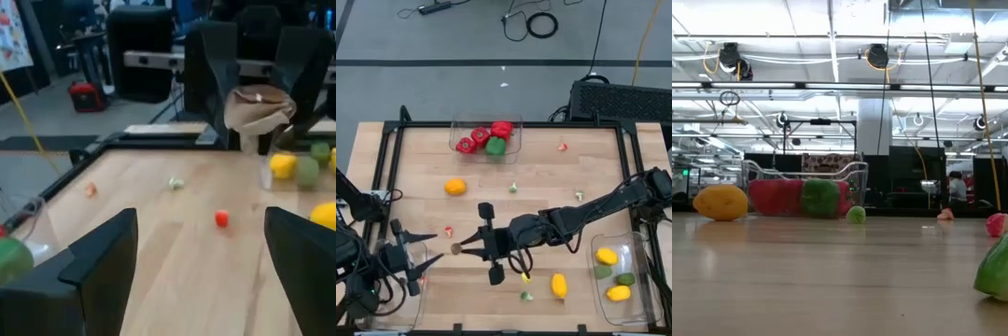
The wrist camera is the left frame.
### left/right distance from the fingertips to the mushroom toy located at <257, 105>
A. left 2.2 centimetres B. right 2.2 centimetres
B

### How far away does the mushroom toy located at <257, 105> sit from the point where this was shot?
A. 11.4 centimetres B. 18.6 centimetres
A

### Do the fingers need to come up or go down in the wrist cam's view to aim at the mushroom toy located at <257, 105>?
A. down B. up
B

